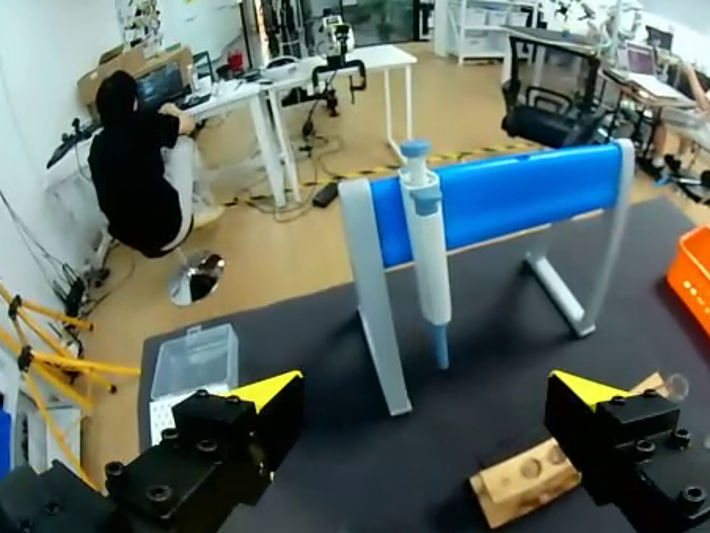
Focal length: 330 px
Operator: Check if the grey tip box at (195, 365) is closer to camera than the wooden rack at (533, 477).
[1] Yes
[2] No
Robot: 2
Operator: is the blue-and-white pipette at (426, 257) closer than 0.5 metres to the camera
[1] Yes
[2] No
Robot: 1
Operator: How far does the surface at (457, 505) lie from the point of view of this shot?
[1] 0.20 metres
[2] 0.29 metres
[3] 0.13 metres
Robot: 2
Operator: In terms of depth, which comes first from the camera: the blue stand at (517, 192) or the surface at (636, 214)?
[1] the blue stand at (517, 192)
[2] the surface at (636, 214)
Robot: 1
Operator: The surface at (233, 189) is how far from the camera?
[1] 3.93 metres
[2] 2.20 metres
Robot: 2
Operator: The surface at (542, 283) — depth?
[1] 0.91 metres
[2] 0.46 metres
Robot: 2
Operator: What is the distance between the camera and the surface at (555, 22)?
[1] 3.26 metres
[2] 2.23 metres
[3] 4.78 metres
Robot: 1
